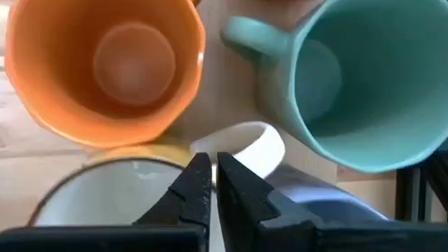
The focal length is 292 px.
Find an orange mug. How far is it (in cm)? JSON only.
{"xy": [105, 52], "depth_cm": 21.4}
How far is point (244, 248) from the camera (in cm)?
6.9
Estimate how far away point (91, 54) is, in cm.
20.7
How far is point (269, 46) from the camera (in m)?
0.14
